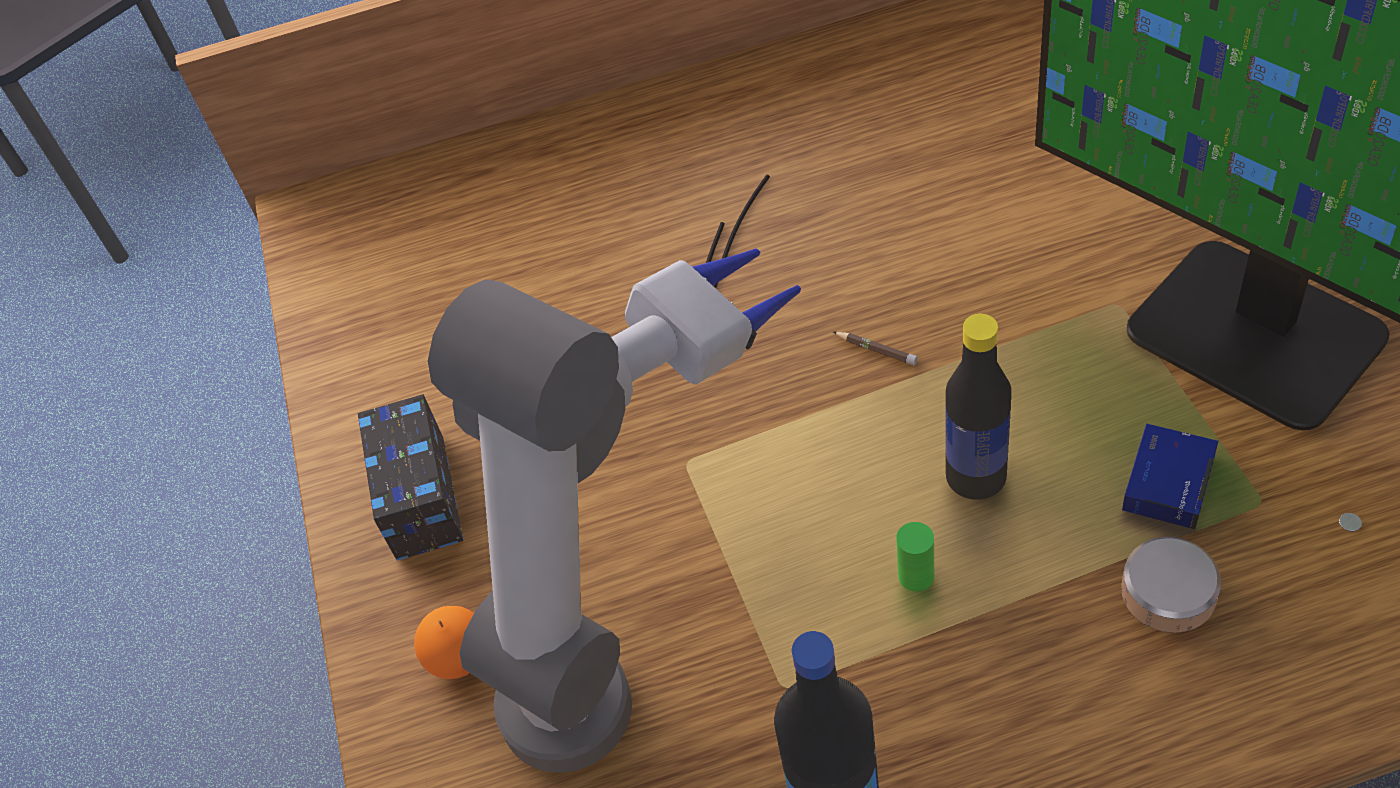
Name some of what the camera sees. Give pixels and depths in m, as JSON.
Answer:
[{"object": "box", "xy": [1170, 476], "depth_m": 1.433}, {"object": "cylinder", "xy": [915, 556], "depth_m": 1.374}]

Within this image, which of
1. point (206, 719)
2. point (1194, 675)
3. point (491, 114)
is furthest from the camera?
point (206, 719)

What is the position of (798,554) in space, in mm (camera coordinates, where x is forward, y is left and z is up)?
(1466, -96, -157)

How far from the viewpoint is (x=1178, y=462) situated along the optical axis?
1.441m

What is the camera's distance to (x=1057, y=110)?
153.5 cm

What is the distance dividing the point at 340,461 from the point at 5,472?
1.193 meters

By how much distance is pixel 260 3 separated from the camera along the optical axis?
10.548 feet

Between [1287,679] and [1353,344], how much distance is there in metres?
0.386

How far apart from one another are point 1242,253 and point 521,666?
2.935 ft

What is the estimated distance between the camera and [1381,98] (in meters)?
1.247

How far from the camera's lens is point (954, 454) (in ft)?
4.710

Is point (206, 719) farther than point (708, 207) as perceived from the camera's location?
Yes

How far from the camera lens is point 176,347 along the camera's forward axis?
103.78 inches

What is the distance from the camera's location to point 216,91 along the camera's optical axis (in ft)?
5.749

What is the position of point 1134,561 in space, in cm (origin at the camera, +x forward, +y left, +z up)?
(137.5, -39.8, -15.3)

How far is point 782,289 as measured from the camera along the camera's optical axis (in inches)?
65.98

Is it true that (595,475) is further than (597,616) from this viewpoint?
Yes

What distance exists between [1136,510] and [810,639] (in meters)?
0.503
